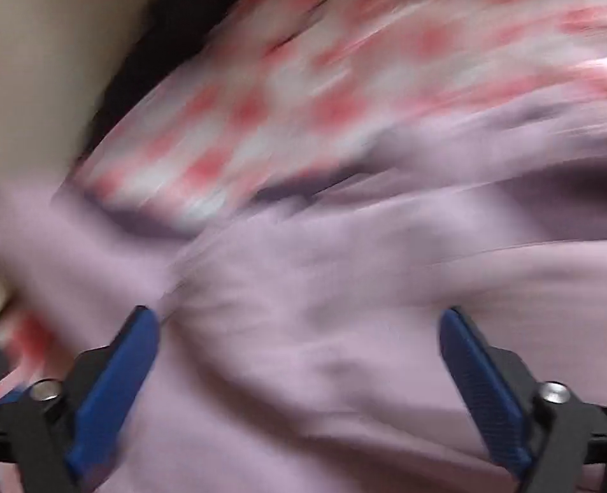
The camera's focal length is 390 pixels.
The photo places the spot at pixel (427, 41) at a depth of 43.7 cm.
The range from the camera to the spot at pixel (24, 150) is 62.8 cm.
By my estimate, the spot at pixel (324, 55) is 52.0 cm from the camera.
